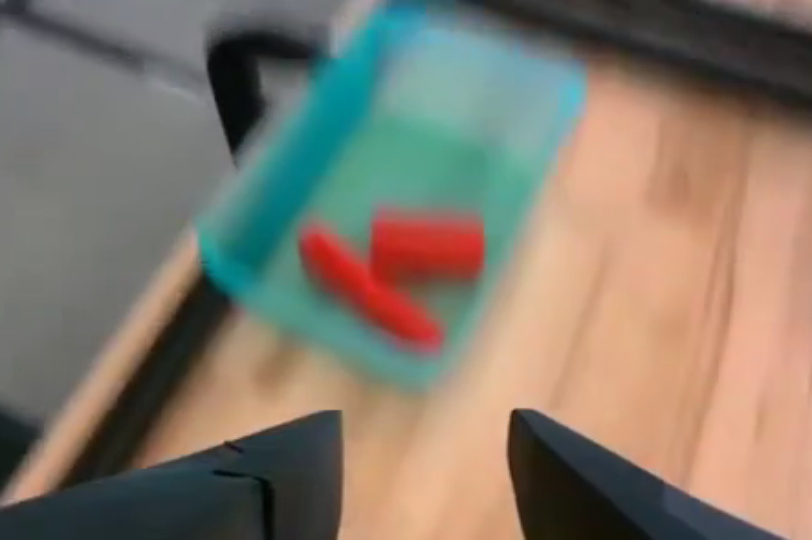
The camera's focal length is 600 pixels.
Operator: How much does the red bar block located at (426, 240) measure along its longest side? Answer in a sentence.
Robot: The span of the red bar block located at (426, 240) along its longest direction is 2.2 inches.
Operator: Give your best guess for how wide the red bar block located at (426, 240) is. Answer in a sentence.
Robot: In reality, the red bar block located at (426, 240) is 1.4 inches wide.
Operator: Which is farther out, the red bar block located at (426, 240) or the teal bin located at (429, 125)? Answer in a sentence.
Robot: Of the red bar block located at (426, 240) and the teal bin located at (429, 125), the one with the larger depth is the teal bin.
